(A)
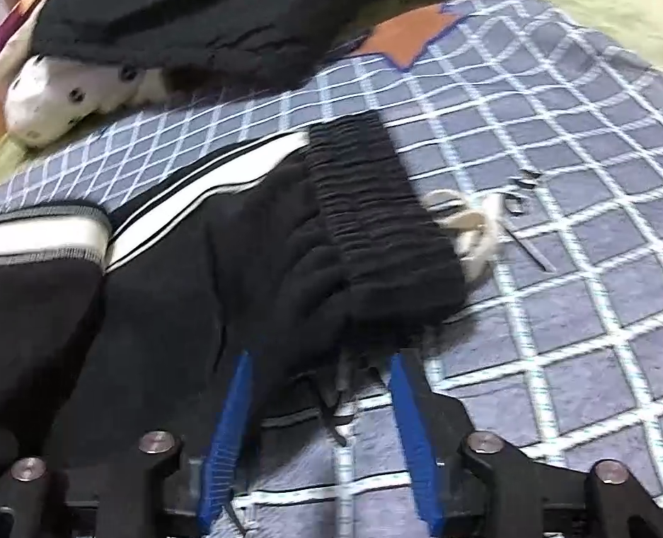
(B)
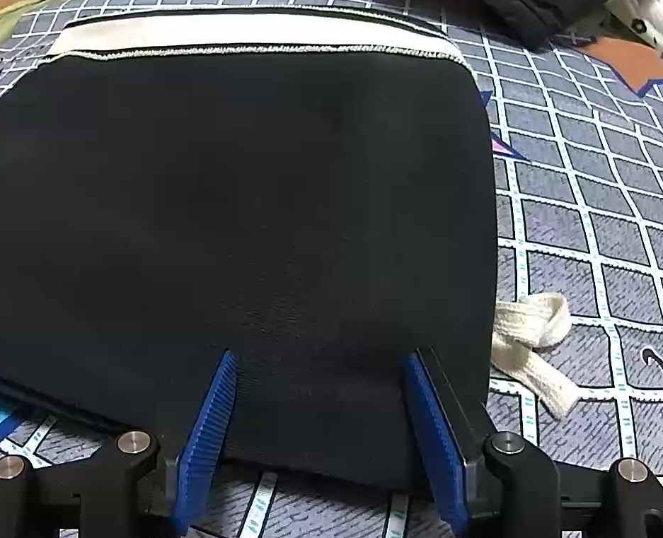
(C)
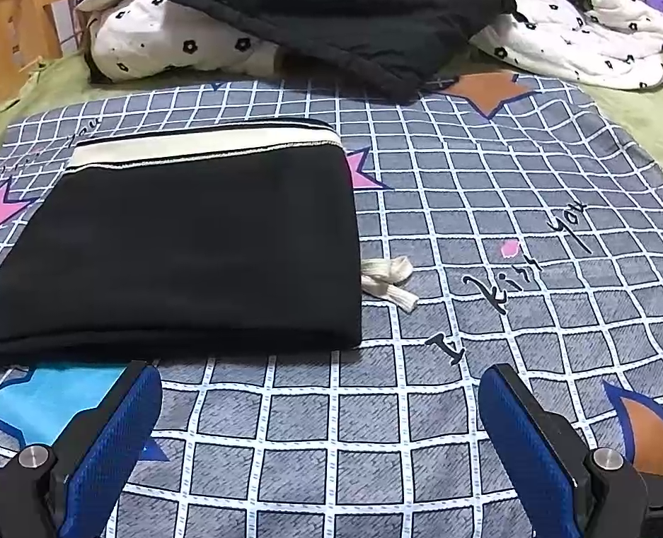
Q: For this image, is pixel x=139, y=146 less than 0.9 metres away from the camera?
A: Yes
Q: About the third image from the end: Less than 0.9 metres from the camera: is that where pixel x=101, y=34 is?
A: Yes
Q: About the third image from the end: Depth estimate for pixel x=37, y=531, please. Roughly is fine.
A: Roughly 0.05 metres
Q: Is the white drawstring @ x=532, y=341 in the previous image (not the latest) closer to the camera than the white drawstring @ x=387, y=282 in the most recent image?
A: Yes
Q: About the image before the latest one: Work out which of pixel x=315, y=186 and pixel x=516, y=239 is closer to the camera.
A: Pixel x=315, y=186
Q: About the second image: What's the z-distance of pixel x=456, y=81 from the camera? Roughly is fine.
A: Roughly 0.19 metres
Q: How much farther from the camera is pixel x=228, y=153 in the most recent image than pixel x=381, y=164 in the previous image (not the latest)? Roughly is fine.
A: 0.24 metres
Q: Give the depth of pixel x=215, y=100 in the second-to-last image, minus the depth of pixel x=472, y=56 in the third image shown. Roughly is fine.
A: -0.58 metres
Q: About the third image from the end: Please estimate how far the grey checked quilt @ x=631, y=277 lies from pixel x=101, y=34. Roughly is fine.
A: Roughly 0.62 metres
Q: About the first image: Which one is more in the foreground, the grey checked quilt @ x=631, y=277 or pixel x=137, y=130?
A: The grey checked quilt @ x=631, y=277
